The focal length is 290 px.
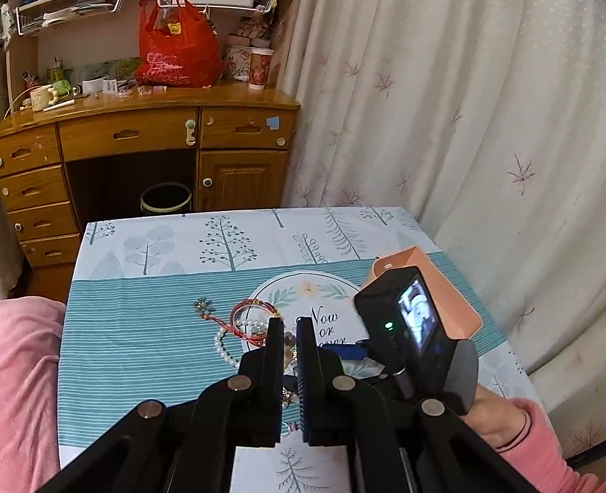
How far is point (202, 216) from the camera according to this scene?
47.0 cm

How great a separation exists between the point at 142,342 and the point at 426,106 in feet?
2.261

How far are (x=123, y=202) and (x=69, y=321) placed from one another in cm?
115.4

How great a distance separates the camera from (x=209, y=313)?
1.105ft

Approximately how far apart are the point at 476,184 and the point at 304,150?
64.8cm

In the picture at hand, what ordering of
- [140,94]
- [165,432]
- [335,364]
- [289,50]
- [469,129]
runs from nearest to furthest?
[165,432], [335,364], [469,129], [140,94], [289,50]

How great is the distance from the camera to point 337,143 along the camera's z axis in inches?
30.32

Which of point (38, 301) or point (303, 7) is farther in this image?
point (303, 7)

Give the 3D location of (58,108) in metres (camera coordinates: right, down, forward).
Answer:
(-0.818, -0.483, 0.626)

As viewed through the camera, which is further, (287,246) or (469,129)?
(469,129)

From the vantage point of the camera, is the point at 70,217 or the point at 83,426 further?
the point at 70,217

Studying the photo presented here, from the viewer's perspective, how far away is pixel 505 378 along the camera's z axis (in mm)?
345

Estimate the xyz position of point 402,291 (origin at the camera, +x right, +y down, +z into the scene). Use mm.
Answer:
(72, 32, 197)

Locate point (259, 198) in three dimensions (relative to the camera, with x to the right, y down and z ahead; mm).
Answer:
(-171, -192, 1127)

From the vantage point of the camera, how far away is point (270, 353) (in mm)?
93

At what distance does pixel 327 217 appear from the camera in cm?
54.9

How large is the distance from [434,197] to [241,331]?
1.711 feet

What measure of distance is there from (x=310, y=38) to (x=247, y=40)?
1.296 ft

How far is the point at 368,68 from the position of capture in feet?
1.981

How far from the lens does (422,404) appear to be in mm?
67

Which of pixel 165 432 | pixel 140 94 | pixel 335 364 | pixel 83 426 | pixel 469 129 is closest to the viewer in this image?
pixel 165 432

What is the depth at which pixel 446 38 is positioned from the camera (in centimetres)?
42.8

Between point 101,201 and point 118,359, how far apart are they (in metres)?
1.136
